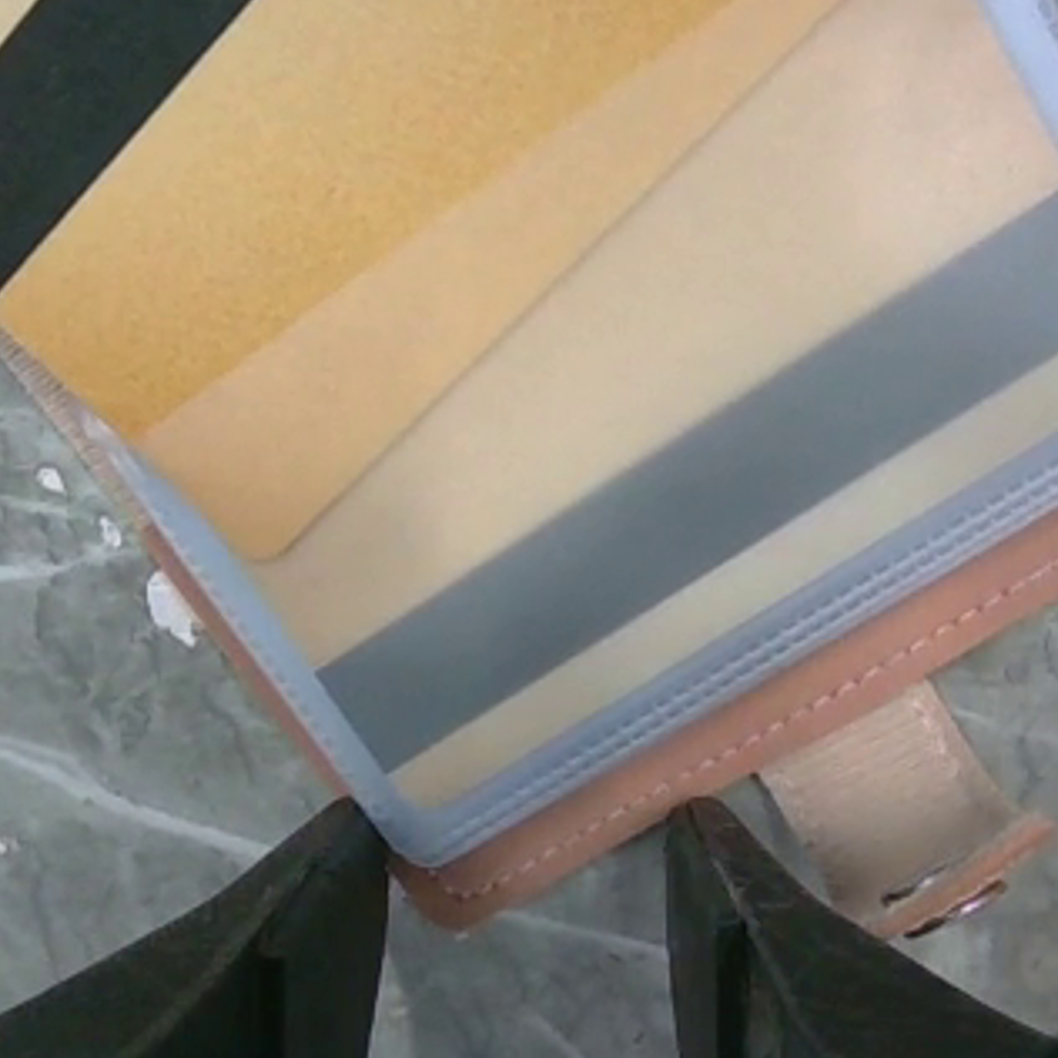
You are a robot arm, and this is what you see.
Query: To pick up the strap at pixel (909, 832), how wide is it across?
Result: 0.9 in, roughly.
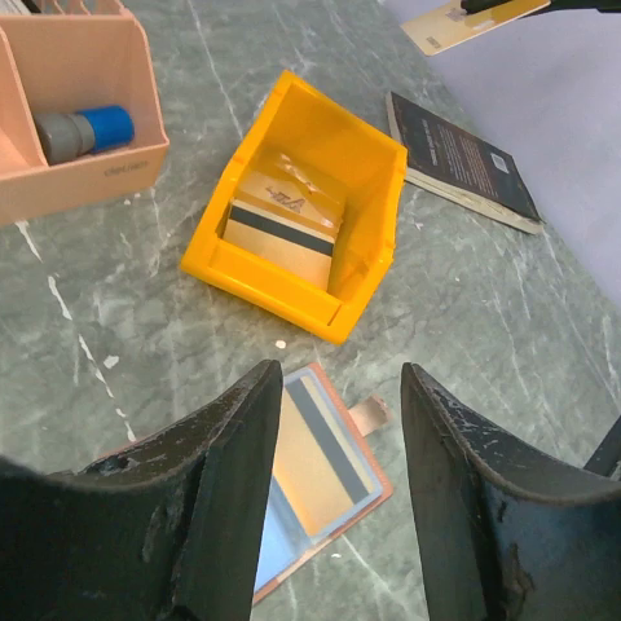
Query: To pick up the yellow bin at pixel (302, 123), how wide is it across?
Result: 4.7 in, roughly.
